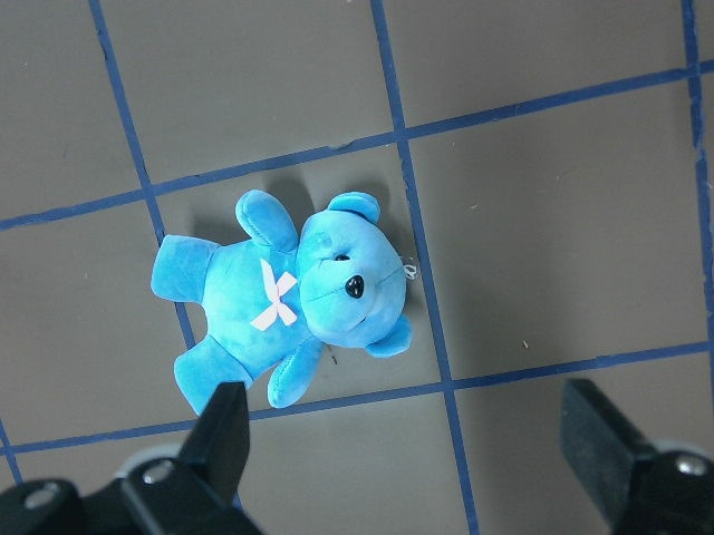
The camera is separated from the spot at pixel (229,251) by 43.6 cm.
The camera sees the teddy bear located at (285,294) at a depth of 41.7 cm.
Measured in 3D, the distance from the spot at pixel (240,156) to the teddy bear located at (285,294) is 13.9 cm.
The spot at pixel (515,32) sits 42.5 cm from the camera.
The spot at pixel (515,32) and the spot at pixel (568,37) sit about 4.3 cm from each other.
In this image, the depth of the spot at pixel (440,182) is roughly 45.0 cm.
